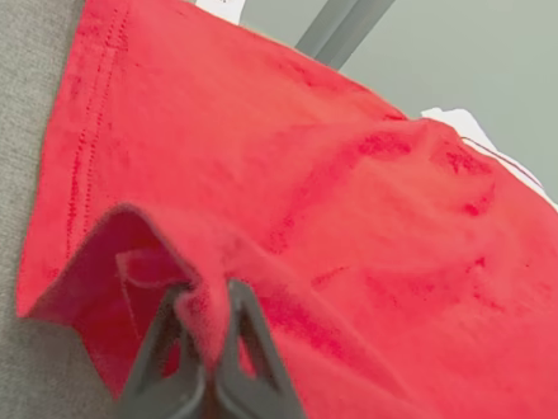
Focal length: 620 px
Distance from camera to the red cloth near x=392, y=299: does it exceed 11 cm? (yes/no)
yes
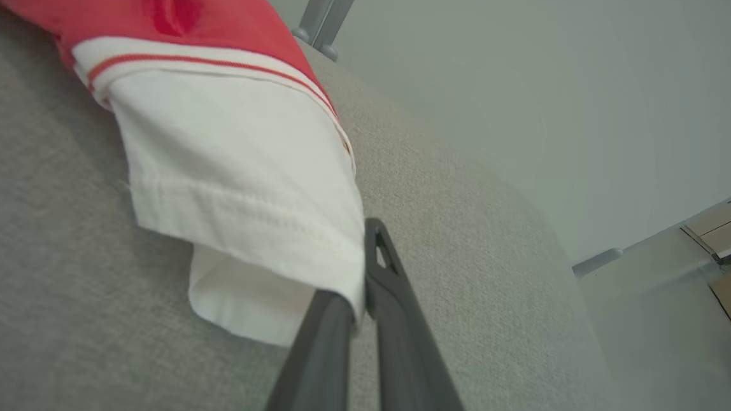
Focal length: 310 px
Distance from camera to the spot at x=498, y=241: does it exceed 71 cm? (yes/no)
no
